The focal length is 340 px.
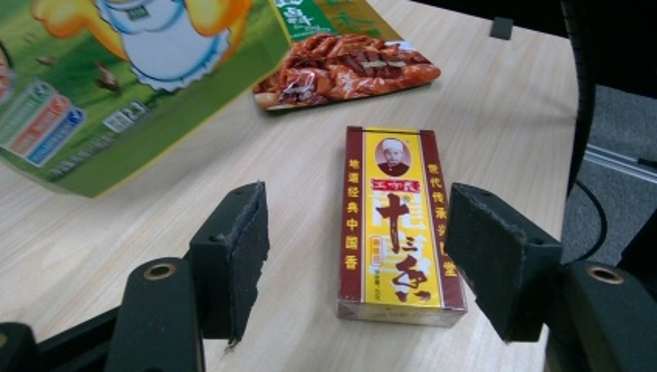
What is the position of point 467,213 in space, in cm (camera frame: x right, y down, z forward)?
(3.8, 0.7, 9.3)

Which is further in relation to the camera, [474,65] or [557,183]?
[474,65]

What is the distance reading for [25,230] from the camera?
0.651 feet

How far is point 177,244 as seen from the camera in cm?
19.5

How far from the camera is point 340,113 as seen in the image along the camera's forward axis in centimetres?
27.0

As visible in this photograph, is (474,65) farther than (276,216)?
Yes

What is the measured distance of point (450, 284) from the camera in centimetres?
15.6

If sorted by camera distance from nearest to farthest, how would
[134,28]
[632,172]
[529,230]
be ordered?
1. [529,230]
2. [134,28]
3. [632,172]

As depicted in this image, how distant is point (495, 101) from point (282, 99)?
7.06 inches

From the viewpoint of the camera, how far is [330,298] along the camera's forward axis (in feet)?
0.58

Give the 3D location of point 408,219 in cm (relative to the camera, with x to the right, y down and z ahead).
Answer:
(4.2, 1.7, 17.9)

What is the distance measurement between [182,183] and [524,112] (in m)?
0.27

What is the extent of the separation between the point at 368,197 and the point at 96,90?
14.7cm

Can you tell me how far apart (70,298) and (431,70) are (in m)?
0.30

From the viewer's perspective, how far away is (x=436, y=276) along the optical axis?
159mm

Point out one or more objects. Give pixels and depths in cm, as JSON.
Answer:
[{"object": "spice box", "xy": [399, 225], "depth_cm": 17.6}]

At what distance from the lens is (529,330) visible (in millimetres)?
75

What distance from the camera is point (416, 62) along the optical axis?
1.002 feet
